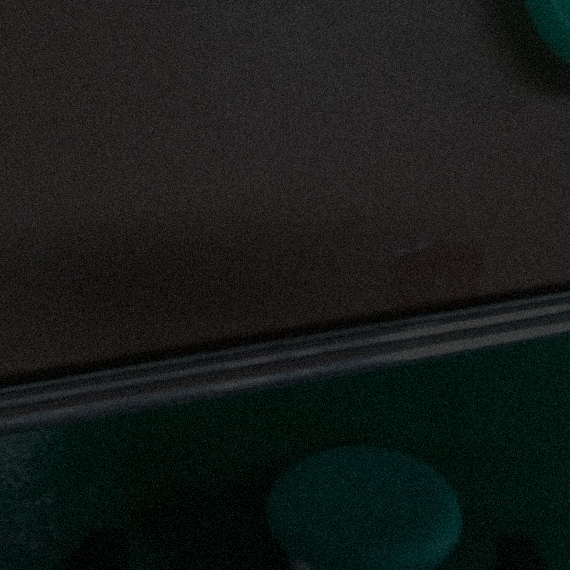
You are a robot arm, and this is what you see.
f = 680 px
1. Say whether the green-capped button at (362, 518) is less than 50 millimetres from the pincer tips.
yes
